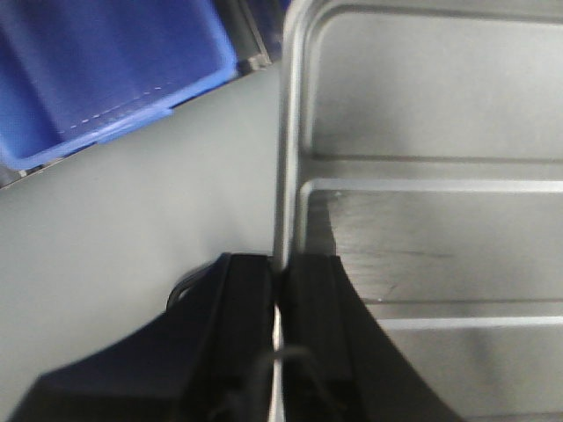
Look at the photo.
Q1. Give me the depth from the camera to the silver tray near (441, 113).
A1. Roughly 12.4 centimeters.

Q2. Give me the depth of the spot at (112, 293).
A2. Roughly 91.1 centimeters.

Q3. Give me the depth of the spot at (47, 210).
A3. Roughly 89.3 centimeters.

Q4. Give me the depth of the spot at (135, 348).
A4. Roughly 6.9 centimeters.

